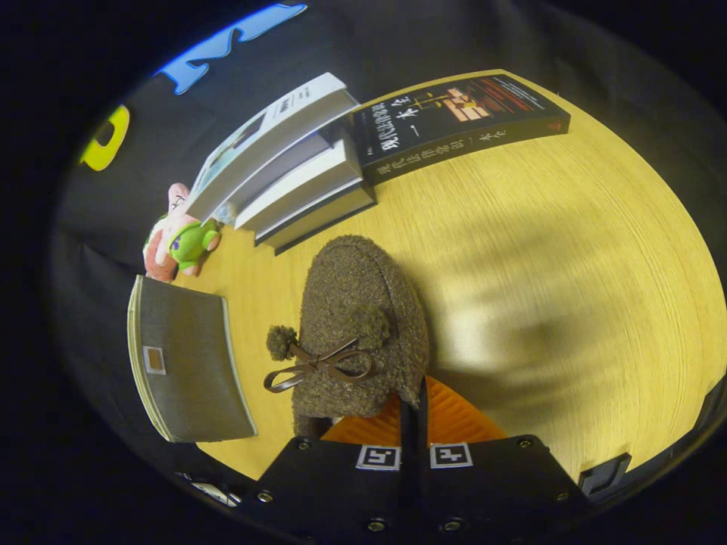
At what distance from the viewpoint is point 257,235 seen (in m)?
0.31

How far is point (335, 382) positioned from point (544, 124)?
0.35 metres

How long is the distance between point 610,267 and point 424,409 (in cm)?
20.3

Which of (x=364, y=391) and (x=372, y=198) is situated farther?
(x=372, y=198)

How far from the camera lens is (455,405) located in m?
0.10

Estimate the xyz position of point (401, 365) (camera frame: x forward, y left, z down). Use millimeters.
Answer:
(113, -17, 52)

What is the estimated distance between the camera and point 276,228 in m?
0.30

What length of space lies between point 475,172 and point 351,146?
146 mm

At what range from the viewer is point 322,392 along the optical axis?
0.11 meters

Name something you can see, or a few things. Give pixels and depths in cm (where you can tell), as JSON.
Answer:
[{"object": "brown fuzzy shoe", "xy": [360, 325]}, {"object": "pale wooden bench", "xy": [569, 288], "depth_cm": 15.1}]

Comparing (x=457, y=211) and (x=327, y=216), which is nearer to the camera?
(x=457, y=211)

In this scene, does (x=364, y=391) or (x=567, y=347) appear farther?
(x=567, y=347)

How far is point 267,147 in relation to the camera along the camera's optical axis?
0.709ft

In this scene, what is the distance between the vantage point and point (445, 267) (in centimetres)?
21.6

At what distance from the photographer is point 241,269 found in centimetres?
39.0

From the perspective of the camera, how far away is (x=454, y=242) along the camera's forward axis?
0.718 feet

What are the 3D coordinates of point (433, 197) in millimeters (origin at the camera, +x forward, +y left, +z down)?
(248, -72, -94)

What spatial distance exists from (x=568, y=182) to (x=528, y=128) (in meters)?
0.09
